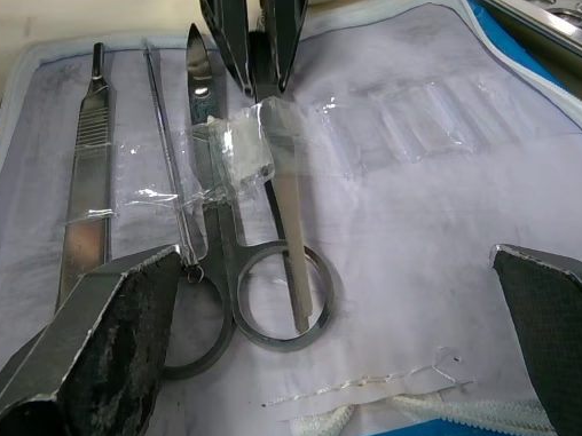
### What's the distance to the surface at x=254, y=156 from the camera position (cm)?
Maybe 12.9 centimetres.

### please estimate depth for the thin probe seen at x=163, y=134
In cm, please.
That's 13.8 centimetres.

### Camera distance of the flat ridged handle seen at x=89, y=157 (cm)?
The camera is 13.3 centimetres from the flat ridged handle seen at x=89, y=157.

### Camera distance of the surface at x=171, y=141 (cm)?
The depth is 13.6 centimetres.

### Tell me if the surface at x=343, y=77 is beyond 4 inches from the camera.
yes

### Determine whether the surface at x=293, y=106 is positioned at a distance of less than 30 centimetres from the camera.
yes

